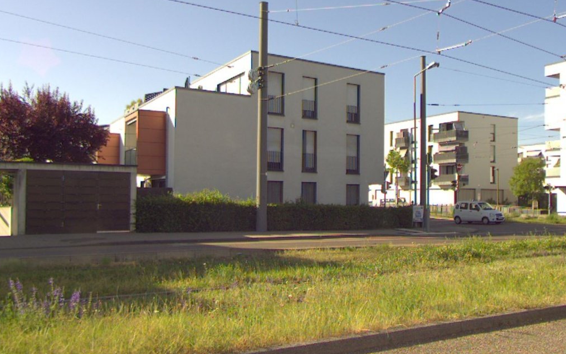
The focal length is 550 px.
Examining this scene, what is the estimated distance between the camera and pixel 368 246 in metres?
15.9

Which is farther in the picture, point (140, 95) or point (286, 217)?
point (140, 95)

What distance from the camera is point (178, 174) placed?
2681cm

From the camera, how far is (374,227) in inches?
1050

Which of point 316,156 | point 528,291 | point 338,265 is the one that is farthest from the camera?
point 316,156

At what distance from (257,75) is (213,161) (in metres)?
5.44

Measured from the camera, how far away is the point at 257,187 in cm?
2447

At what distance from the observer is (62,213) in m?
20.6

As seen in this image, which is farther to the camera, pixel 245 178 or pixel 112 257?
pixel 245 178

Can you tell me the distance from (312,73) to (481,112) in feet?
176

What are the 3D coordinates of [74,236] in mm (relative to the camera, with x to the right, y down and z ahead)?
(-7068, 1941, 18372)

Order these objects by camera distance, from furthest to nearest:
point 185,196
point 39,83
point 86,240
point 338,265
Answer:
point 39,83, point 185,196, point 86,240, point 338,265

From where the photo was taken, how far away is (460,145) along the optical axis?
7547 centimetres

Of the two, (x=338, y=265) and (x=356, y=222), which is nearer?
(x=338, y=265)

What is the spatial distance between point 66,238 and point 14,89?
1345 centimetres

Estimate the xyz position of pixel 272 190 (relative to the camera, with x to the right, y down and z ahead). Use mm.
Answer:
(-609, 706, 30088)

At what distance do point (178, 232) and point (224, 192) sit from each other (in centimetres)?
781

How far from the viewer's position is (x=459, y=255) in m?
13.3

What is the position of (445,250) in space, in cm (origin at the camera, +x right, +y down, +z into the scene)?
(393, 172, 1340)

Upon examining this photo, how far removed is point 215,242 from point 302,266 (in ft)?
20.6

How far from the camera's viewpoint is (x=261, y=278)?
9580 mm

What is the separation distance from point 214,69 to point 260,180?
11303 mm

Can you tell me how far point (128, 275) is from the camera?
9689mm
